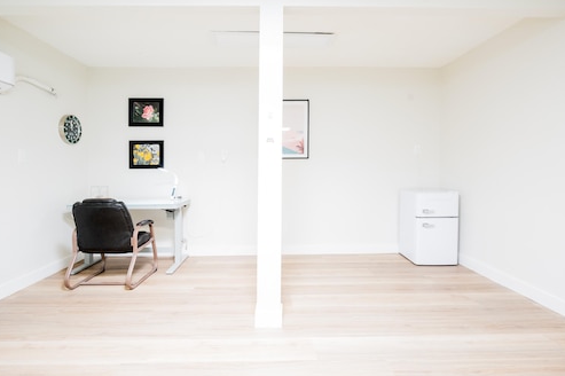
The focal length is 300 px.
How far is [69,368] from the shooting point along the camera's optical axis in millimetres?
1637

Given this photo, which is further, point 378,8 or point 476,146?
point 476,146

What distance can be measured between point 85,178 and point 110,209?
1.41 metres

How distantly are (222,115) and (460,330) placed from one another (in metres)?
3.28

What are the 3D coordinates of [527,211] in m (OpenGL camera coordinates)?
(2.12, -0.20, -2.59)

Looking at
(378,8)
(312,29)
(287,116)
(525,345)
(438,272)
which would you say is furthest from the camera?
(287,116)

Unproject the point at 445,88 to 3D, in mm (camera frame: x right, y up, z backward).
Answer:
(2074, 1261, -3850)

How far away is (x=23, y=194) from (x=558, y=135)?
179 inches

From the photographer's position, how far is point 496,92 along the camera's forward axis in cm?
295

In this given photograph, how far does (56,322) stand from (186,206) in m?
1.89

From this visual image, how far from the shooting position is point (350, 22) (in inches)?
102

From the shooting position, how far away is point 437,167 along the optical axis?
394 cm

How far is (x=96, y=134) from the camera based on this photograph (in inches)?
150

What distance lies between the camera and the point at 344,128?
3.91m

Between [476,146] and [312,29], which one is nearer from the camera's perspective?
[312,29]

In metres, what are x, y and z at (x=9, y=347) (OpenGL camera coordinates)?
(-1.65, -0.97, -1.83)

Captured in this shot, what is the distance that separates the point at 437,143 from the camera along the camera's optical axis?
3.94 meters

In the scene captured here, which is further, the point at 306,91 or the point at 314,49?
the point at 306,91

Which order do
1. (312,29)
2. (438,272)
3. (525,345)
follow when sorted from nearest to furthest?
(525,345) → (312,29) → (438,272)

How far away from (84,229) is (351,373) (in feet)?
8.42

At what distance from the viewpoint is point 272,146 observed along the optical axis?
82.2 inches

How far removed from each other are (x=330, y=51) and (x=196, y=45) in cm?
139

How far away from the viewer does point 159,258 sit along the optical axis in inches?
148
